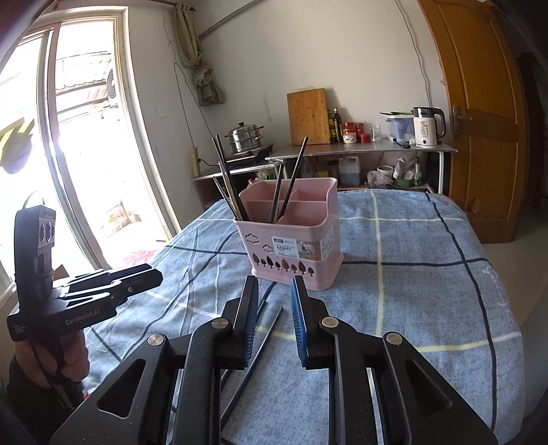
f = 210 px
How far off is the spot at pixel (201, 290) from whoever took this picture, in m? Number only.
0.342
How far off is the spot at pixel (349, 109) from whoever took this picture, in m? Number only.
1.286
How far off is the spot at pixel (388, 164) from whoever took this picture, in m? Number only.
1.371
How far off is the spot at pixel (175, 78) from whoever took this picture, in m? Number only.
1.194
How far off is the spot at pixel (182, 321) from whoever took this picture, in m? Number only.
0.288
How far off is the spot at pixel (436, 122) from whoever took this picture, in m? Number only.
0.781
